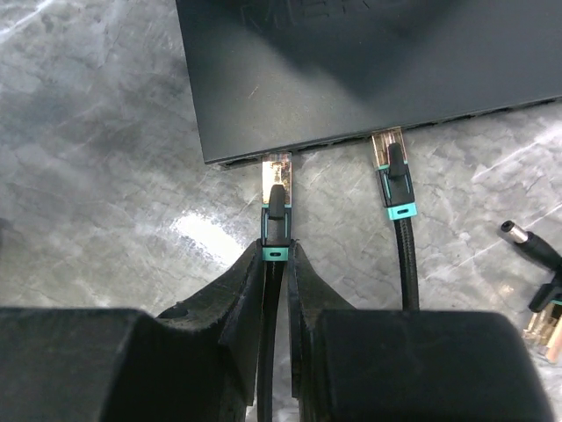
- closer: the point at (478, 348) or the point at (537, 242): point at (478, 348)
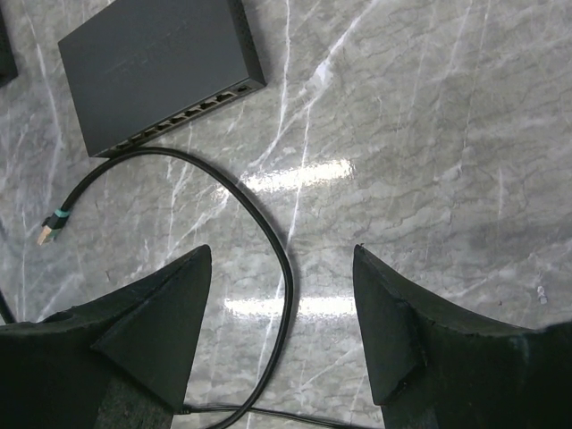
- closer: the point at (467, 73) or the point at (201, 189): point at (467, 73)
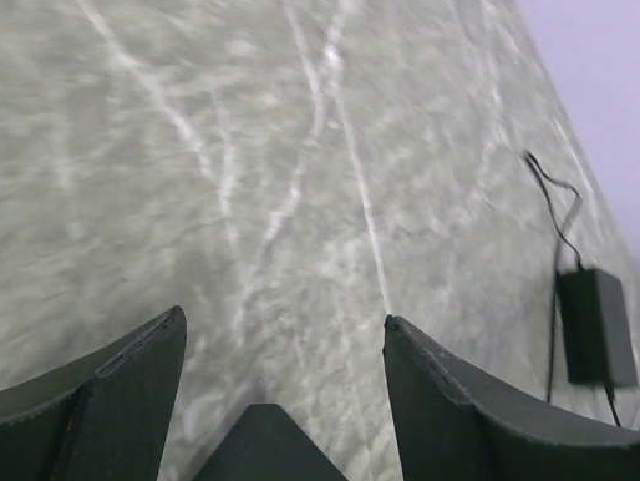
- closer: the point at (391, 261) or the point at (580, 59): point at (391, 261)
